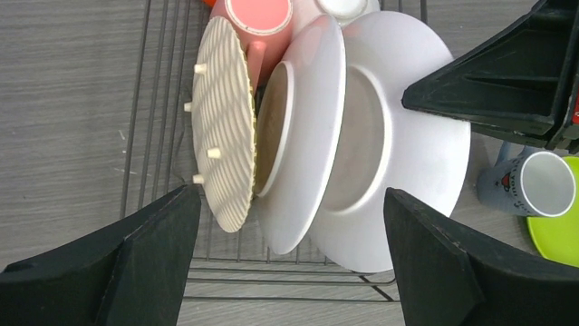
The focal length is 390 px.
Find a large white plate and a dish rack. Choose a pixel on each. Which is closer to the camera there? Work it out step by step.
Large white plate: at (301, 109), depth ≈ 25.9 cm
Dish rack: at (236, 263), depth ≈ 40.9 cm
Comparison: 25.9 < 40.9
Answer: large white plate
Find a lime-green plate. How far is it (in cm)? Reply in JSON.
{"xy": [578, 238], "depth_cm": 50.0}
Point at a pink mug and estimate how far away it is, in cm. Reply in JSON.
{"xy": [253, 4], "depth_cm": 32.4}
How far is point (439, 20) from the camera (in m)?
0.516
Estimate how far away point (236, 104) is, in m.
0.264
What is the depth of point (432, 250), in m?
0.098
